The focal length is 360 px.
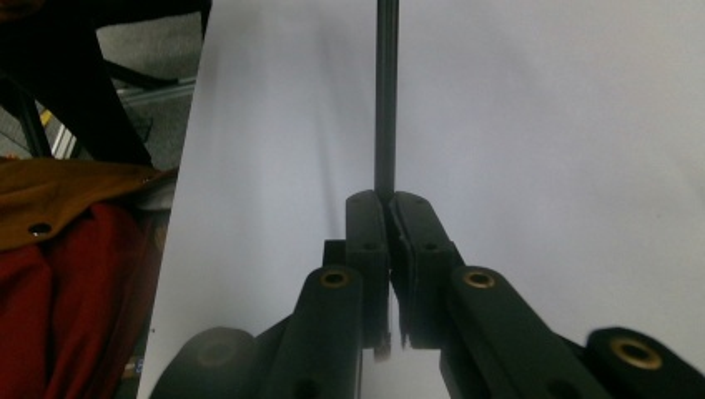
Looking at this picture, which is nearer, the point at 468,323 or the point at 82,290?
the point at 468,323

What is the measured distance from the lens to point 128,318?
0.25 metres

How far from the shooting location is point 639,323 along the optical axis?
0.532 feet

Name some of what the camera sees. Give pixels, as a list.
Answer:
- pen (386, 100)

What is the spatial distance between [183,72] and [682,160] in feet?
4.71

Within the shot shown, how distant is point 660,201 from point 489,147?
0.09 meters

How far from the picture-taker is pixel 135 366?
0.24 metres

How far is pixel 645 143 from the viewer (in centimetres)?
21.0

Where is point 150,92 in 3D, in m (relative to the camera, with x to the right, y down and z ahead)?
(-0.715, -0.377, 1.275)

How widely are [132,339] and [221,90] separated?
0.19m

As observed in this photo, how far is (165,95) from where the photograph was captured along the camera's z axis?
1.26 meters

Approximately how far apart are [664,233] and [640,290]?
36 mm

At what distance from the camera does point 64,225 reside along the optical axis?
0.943ft

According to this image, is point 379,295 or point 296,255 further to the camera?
point 296,255

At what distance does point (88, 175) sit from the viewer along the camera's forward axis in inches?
13.71

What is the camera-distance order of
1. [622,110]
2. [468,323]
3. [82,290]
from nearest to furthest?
[468,323] → [622,110] → [82,290]

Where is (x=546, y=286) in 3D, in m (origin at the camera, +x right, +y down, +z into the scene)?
(0.095, 0.043, 0.175)

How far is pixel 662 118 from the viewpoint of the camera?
0.22 meters
